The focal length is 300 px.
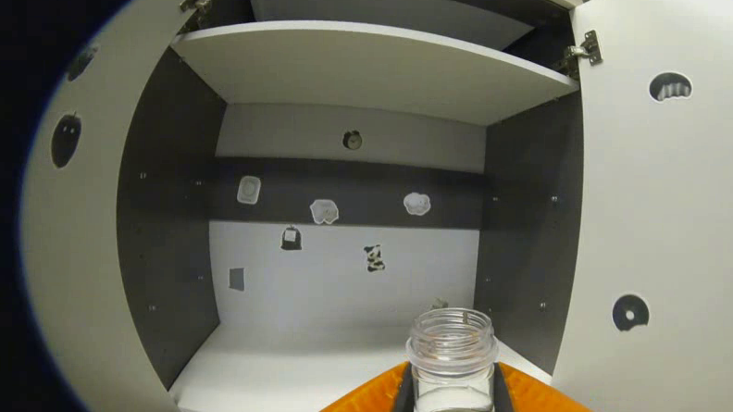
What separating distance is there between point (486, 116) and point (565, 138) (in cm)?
18.5

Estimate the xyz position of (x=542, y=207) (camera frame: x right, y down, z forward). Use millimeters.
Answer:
(223, -1, 329)

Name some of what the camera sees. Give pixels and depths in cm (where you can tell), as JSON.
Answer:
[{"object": "cabinet", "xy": [345, 268], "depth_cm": 48.0}, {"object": "clear plastic bottle", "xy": [453, 402]}]

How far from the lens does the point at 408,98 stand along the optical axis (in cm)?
42.4

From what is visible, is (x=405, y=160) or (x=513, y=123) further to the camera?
(x=405, y=160)

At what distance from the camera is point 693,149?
116 millimetres

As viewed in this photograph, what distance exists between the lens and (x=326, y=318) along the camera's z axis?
0.475m

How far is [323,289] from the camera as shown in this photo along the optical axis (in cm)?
47.5

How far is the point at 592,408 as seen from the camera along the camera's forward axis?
0.158 m

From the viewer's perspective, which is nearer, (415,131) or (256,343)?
(256,343)

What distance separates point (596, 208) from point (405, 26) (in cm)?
46.1

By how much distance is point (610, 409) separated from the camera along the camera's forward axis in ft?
0.450

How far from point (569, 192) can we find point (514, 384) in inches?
10.85

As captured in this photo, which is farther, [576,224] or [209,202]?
[209,202]

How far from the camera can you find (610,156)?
0.696 ft

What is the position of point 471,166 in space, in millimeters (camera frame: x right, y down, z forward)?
(185, -85, 504)

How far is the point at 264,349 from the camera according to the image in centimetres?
38.4

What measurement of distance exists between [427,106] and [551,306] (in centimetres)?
38.6
